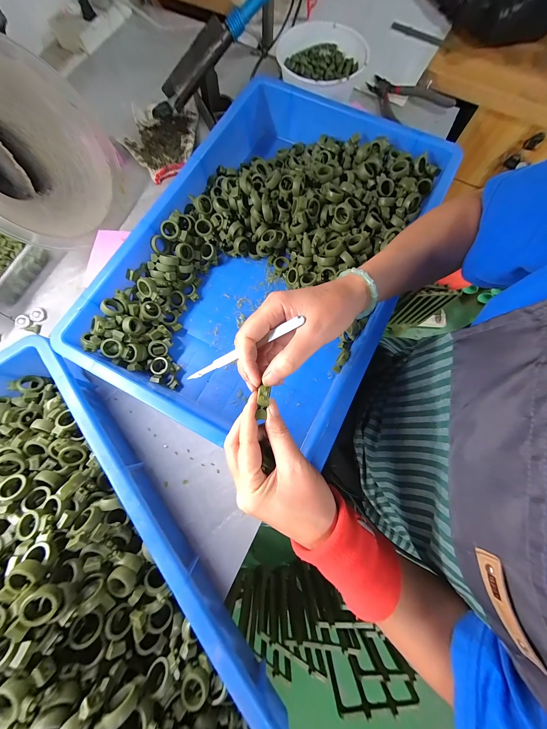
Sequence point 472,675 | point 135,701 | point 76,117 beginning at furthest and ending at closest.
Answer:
point 76,117
point 135,701
point 472,675

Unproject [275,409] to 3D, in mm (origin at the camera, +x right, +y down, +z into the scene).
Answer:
(2, 43, 230)

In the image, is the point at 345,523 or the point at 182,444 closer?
the point at 345,523

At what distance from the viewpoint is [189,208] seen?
394mm

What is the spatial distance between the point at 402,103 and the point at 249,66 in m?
0.36

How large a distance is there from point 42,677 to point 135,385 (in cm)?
25.5

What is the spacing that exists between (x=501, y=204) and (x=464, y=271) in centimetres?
6.4

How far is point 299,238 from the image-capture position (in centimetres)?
38.1

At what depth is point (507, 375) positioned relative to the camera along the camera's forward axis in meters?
0.18

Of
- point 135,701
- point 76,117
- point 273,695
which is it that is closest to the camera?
point 135,701

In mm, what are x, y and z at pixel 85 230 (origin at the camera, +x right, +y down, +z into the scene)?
(-317, -225, 404)

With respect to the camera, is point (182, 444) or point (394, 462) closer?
point (394, 462)

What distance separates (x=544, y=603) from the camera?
0.14 meters

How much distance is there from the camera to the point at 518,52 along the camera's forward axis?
1.783ft

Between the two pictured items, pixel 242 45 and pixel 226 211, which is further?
pixel 242 45

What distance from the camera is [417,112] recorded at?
1.696 ft

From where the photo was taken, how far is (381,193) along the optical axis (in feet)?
1.24

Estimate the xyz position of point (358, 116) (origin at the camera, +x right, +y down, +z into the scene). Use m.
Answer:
(0.142, -0.414, 0.401)

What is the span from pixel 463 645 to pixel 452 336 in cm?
27.5

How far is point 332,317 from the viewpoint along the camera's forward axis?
8.26 inches

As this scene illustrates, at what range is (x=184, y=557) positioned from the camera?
29.1cm

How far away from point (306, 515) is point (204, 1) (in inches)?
44.56

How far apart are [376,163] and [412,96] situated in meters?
0.31
